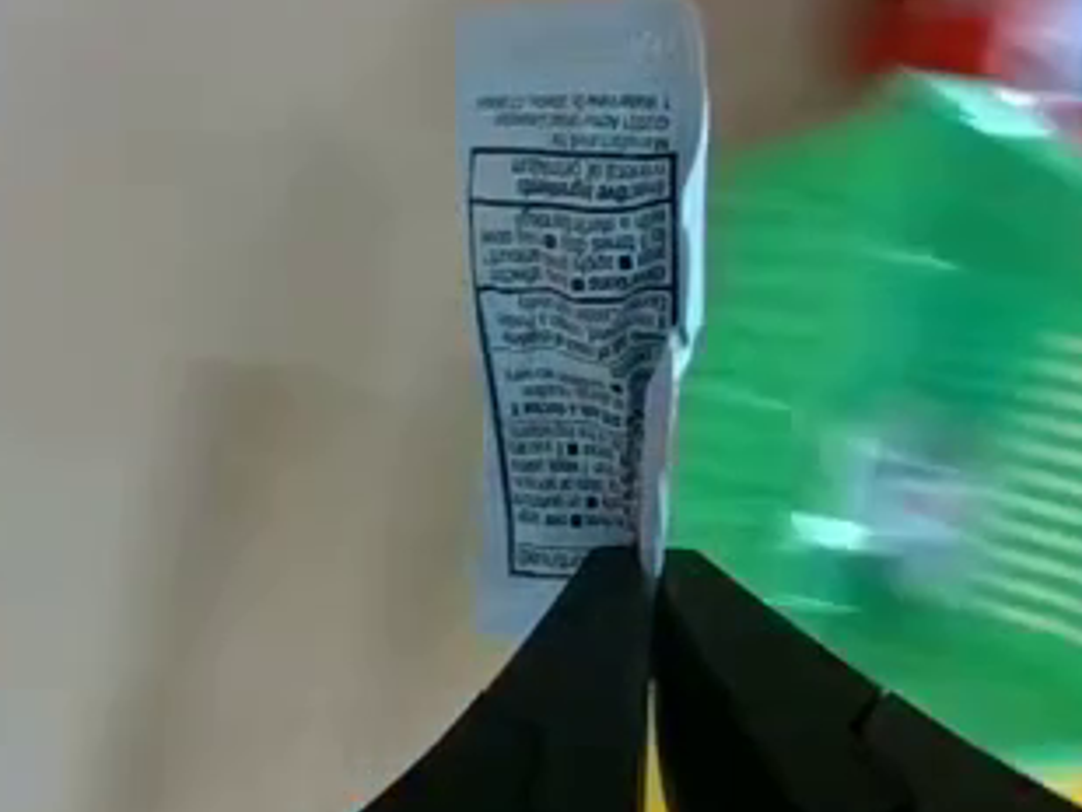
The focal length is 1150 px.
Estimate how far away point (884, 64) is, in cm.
22.6
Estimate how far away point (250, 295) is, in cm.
17.8
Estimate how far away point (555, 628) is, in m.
0.087
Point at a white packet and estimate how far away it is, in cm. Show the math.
Location: (579, 71)
Endpoints: (475, 317), (699, 308)
Size in pixels = √((699 - 475)² + (317 - 308)²) = 224 px
Physical size ≈ 2.1 cm
Distance from the camera = focal length · physical size / size in pixels = 1150 · 2.1 / 224 = 10.8 cm
